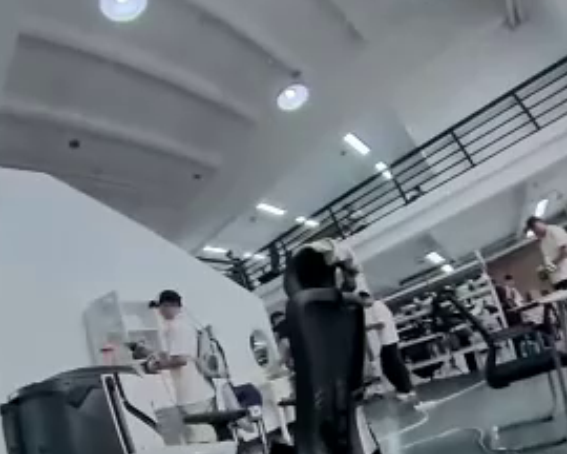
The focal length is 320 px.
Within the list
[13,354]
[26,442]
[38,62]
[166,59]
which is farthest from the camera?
[166,59]

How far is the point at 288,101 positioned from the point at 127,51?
266.7 centimetres

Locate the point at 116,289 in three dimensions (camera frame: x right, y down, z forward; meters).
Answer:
(-1.715, 0.586, 2.983)

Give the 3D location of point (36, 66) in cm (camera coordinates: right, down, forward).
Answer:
(-324.4, -266.5, 378.6)

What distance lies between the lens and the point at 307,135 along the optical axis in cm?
703.1

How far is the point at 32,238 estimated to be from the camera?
243.6 centimetres

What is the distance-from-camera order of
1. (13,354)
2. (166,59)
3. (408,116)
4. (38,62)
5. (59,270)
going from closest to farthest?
(13,354), (59,270), (38,62), (166,59), (408,116)

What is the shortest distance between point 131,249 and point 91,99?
3.070 meters

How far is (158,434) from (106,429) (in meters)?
0.337

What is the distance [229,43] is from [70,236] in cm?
432.1

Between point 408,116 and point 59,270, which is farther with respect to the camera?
point 408,116

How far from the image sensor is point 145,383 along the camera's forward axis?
1468mm

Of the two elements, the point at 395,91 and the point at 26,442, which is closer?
the point at 26,442

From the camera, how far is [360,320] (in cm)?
123.1

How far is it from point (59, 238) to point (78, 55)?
3.128 m

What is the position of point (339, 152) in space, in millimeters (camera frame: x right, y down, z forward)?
(1179, -1560, 7277)

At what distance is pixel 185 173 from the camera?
727.1 centimetres

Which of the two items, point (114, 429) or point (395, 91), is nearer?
point (114, 429)

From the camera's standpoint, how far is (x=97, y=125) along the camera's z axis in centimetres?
513.8

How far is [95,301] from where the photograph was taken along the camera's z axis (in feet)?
8.672

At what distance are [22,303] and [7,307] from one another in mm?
144

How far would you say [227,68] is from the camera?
5.860m

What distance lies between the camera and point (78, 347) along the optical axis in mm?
2267
